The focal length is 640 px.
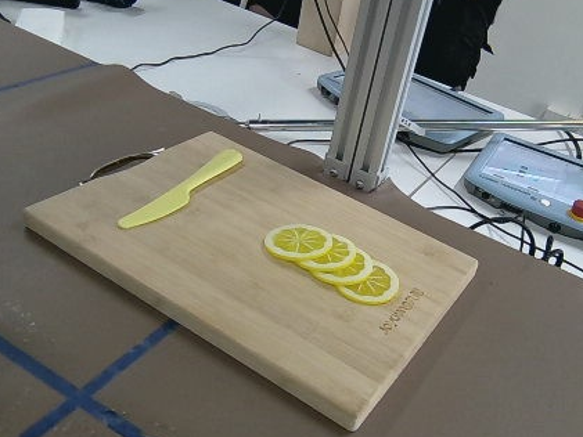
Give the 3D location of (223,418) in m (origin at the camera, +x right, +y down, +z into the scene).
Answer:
(-0.044, 0.131, 0.425)

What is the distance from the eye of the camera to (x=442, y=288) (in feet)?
1.796

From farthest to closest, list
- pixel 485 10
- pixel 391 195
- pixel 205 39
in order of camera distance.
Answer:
pixel 485 10 → pixel 205 39 → pixel 391 195

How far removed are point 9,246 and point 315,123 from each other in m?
0.557

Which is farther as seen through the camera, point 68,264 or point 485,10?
point 485,10

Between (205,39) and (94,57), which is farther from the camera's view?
(205,39)

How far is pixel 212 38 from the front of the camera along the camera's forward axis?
1.330 metres

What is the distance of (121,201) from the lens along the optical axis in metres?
0.583

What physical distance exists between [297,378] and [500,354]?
0.597ft

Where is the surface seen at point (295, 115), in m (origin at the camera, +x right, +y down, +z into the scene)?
(0.008, -0.174, 1.085)

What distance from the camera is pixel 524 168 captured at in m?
0.992

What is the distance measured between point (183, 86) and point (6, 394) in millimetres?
766

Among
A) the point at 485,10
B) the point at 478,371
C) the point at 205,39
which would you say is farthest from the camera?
the point at 485,10

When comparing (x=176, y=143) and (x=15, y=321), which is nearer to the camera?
(x=15, y=321)

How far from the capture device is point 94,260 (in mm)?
521

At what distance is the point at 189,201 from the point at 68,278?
13.2 centimetres

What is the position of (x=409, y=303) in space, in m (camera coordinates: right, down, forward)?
(0.097, 0.070, 0.522)

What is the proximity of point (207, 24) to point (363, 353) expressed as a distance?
109.1 centimetres

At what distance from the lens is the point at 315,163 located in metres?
0.718

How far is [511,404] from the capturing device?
470 mm

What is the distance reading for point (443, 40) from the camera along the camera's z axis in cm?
142.8

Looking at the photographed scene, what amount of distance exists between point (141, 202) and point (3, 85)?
309mm

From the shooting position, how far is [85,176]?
639mm
